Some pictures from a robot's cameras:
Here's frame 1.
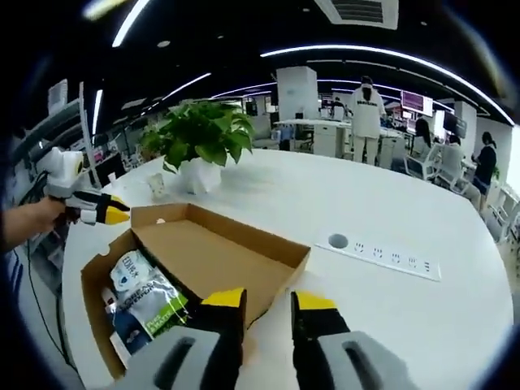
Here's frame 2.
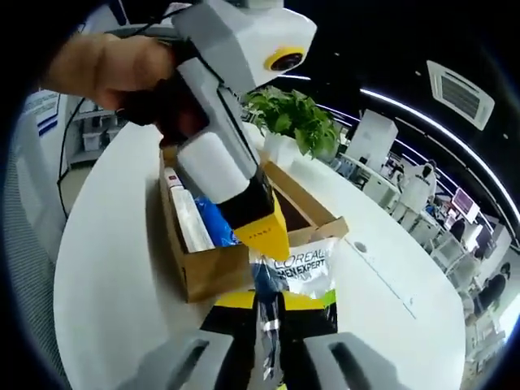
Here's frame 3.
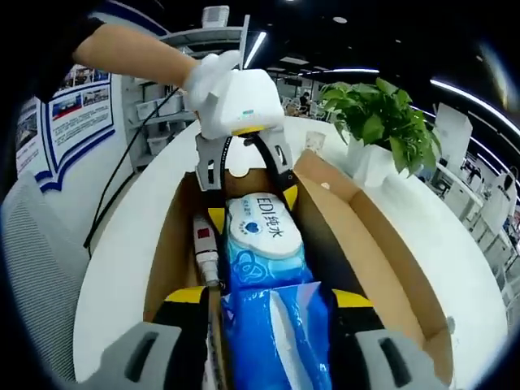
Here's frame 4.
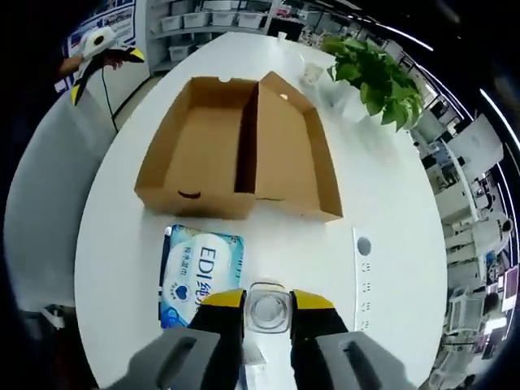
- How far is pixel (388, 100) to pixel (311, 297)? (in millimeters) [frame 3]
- roughly 445 mm
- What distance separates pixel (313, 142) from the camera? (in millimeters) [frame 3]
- roughly 519 mm
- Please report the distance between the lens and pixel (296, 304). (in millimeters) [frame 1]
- roughly 86 mm
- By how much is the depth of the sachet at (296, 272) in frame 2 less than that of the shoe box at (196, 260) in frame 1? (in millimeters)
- 83 mm
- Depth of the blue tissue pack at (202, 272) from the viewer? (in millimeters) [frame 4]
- roughly 173 mm
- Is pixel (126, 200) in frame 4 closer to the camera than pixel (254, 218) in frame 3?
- no
